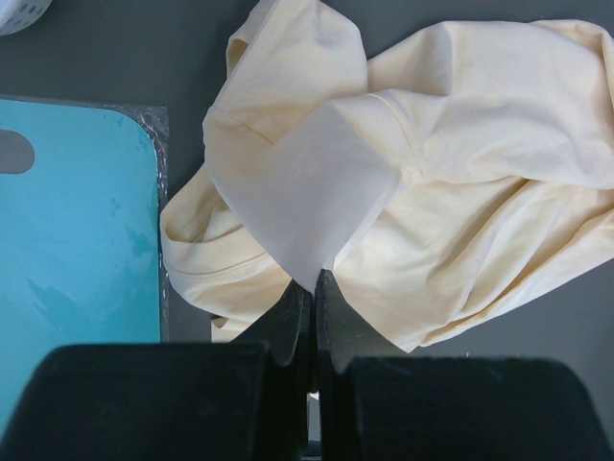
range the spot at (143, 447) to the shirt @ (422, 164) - 11.6 inches.
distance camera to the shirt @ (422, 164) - 11.7 inches.
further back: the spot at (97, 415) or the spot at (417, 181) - The spot at (417, 181).
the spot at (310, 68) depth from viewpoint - 10.0 inches.
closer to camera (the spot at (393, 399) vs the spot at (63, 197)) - The spot at (393, 399).
